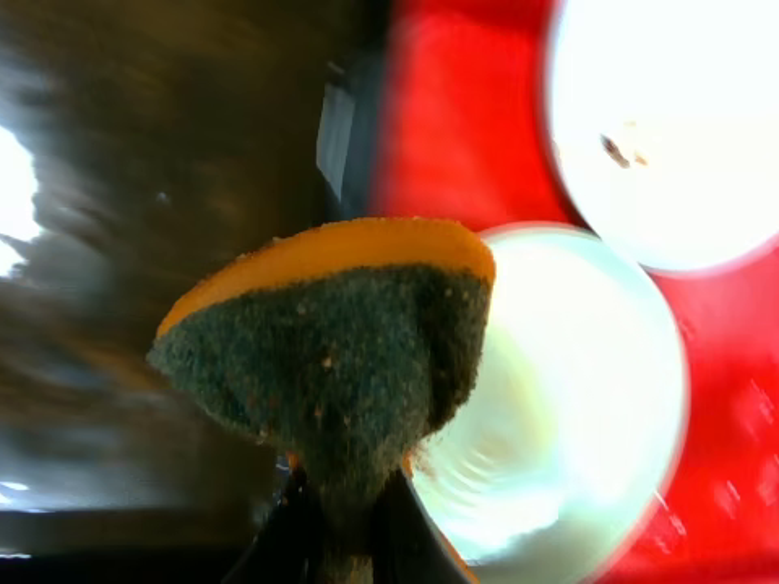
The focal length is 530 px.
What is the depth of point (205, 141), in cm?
19.9
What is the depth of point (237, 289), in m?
0.083
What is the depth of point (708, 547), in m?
0.321
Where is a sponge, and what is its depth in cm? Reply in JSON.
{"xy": [315, 346], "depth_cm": 7.7}
